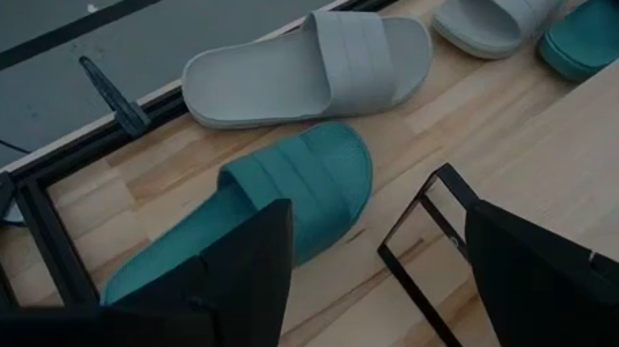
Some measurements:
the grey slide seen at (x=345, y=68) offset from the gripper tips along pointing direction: 0.321 m
